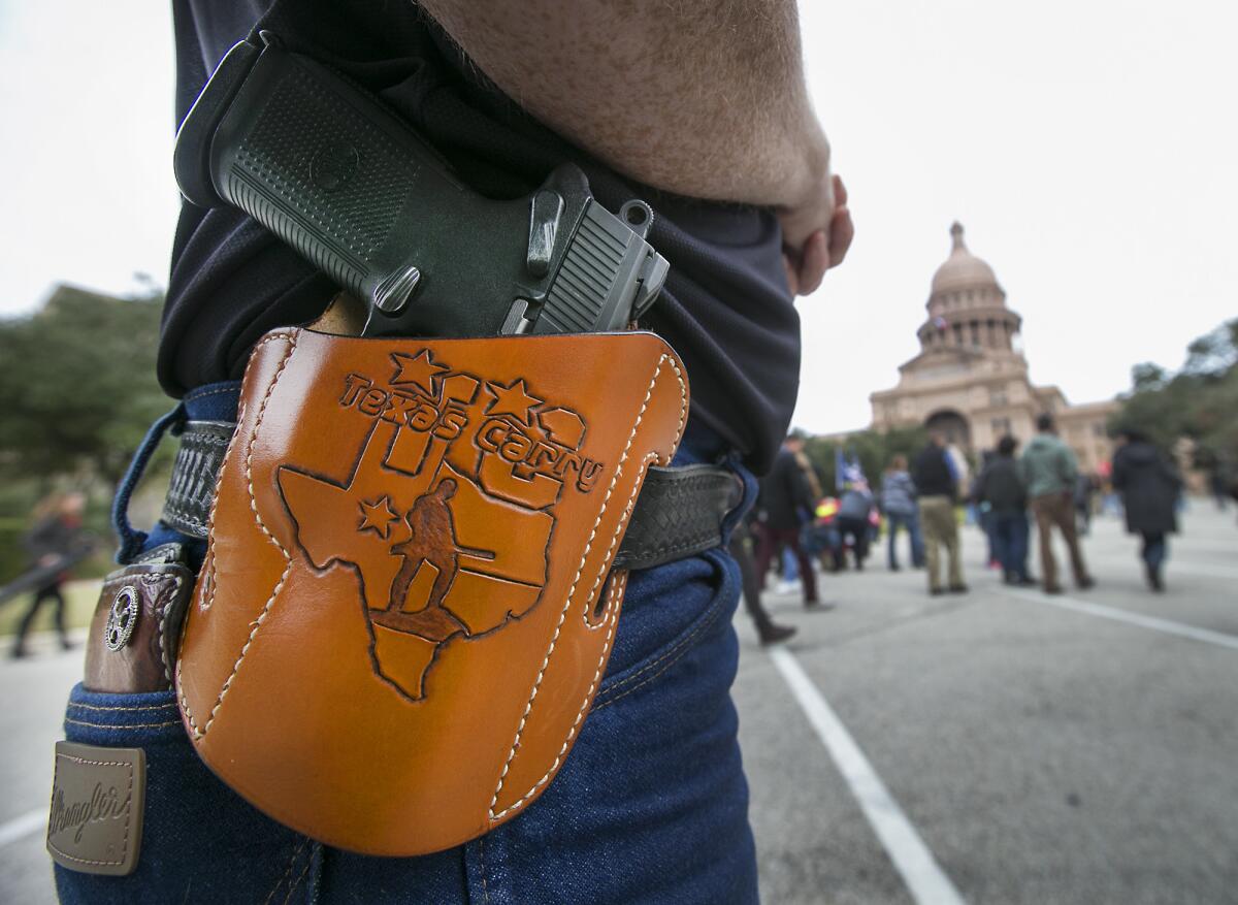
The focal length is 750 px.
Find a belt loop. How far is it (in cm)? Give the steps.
Pixel: (131, 482)
Edge pixels: (117, 561), (177, 402)
Size in pixels = √((177 − 117)² + (561 − 402)²) = 170 px
Actual size ≈ 6.0 cm
Depth = focal length × actual size ÷ size in pixels = 750 × 6.0 ÷ 170 = 26.5 cm
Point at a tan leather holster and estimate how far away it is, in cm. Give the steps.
Pixel: (417, 575)
Edge pixels: (280, 819), (551, 336)
Size in pixels = √((551 − 280)² + (819 − 336)²) = 554 px
Actual size ≈ 14.4 cm
Depth = focal length × actual size ÷ size in pixels = 750 × 14.4 ÷ 554 = 19.5 cm
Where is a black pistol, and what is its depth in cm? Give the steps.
Pixel: (404, 211)
Edge pixels: (190, 114), (643, 311)
Size in pixels = √((643 − 190)² + (311 − 114)²) = 494 px
Actual size ≈ 14.8 cm
Depth = focal length × actual size ÷ size in pixels = 750 × 14.8 ÷ 494 = 22.5 cm
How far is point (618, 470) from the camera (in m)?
0.207
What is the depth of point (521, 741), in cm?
19.0
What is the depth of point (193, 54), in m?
0.274
